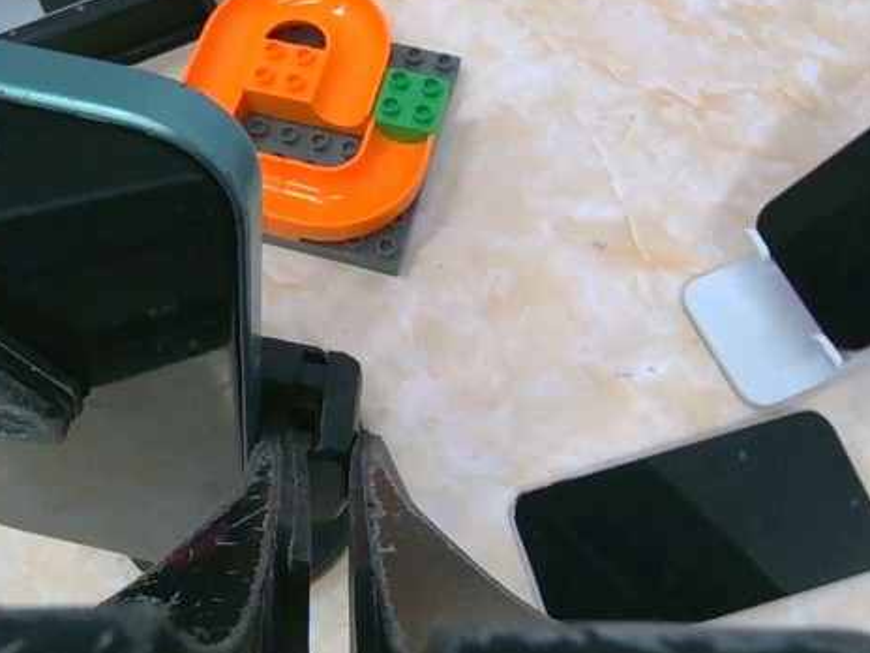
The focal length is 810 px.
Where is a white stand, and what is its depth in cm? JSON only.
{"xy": [775, 353], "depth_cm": 36.3}
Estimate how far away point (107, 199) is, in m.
0.089
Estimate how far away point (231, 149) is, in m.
0.083
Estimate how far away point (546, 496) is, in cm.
34.4
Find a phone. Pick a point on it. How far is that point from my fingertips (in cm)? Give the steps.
Where the fingertips would meet: at (331, 453), depth ~ 14.9 cm
Phone: at (681, 537), depth ~ 33.5 cm
Ahead = object depth - fingertip depth = 33.5 - 14.9 = 18.6 cm
Right of the fingertips ~ 14.0 cm
Down from the fingertips ~ 6.1 cm
Distance = sqrt(ahead**2 + right**2 + down**2) = sqrt(18.6**2 + 14.0**2 + 6.1**2) = 24.1 cm
